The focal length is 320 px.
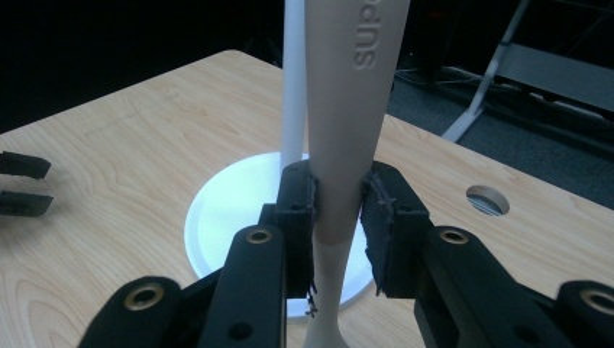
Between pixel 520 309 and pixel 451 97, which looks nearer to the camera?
pixel 520 309

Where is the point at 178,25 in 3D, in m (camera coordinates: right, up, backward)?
(-0.532, 0.617, -1.303)

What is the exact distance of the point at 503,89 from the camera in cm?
195.4

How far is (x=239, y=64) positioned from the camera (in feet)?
2.007

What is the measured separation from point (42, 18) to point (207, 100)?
2.920 ft

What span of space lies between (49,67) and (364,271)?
1270 millimetres

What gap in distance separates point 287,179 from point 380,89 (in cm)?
3.6

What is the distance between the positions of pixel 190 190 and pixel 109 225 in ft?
0.289

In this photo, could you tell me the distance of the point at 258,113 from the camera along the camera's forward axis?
0.490 meters

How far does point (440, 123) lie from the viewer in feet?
5.386

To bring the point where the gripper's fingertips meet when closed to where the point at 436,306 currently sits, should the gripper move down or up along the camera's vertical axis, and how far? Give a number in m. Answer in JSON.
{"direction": "down", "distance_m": 0.023}

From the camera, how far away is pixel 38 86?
105.2cm

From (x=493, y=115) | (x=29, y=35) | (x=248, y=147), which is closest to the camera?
(x=248, y=147)

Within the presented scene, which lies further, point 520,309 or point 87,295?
point 87,295

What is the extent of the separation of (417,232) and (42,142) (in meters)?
0.510

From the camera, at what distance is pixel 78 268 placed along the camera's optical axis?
289 mm

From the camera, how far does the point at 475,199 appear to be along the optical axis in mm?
397

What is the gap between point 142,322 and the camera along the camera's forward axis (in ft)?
0.167

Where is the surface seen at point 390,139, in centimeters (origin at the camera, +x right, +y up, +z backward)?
(12.2, 4.9, -46.0)

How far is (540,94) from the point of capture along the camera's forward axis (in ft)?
6.107

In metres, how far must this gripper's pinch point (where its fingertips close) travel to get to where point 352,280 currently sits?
0.196

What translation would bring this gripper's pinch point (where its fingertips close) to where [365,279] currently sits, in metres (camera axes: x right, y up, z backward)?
(0.045, -0.089, -0.173)

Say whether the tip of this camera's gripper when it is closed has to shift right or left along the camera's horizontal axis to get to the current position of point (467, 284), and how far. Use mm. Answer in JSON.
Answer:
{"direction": "right", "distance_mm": 20}

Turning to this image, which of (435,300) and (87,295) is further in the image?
(87,295)

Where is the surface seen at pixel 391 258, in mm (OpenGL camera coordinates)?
(21, -21, -77)

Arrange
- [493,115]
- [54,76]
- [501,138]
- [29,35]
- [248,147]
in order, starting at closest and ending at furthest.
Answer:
[248,147], [29,35], [54,76], [501,138], [493,115]
